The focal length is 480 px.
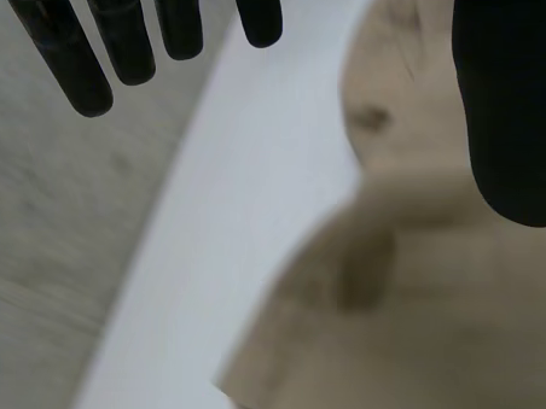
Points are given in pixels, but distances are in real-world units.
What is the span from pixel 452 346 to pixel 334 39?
346 millimetres

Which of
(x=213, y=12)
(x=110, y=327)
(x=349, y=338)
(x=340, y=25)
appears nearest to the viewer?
(x=349, y=338)

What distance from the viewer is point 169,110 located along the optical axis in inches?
28.82

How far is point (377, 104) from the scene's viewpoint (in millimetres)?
351

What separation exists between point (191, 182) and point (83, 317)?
0.692ft

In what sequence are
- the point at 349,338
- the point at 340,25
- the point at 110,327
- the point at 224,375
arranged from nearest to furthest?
1. the point at 349,338
2. the point at 224,375
3. the point at 340,25
4. the point at 110,327

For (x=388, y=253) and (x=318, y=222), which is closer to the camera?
(x=388, y=253)

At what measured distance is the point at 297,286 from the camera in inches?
12.51

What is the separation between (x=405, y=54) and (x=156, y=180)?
1.427 ft

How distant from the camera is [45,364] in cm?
53.6

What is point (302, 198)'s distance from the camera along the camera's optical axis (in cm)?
37.2

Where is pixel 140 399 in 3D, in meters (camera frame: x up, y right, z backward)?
(-0.173, -0.117, -0.421)

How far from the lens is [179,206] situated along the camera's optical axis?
23.38 inches

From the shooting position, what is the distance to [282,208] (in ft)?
1.28

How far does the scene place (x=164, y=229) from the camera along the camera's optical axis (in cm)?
59.5

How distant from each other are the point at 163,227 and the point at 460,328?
0.45 m

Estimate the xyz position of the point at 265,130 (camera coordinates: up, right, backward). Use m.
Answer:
(0.078, -0.009, -0.498)

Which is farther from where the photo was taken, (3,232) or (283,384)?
(3,232)

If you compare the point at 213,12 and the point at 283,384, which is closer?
the point at 283,384

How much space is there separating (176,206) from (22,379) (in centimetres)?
25.9

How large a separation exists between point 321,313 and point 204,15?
0.69 meters

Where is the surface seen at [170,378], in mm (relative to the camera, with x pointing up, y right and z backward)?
(-145, -85, -397)

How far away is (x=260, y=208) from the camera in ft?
1.38
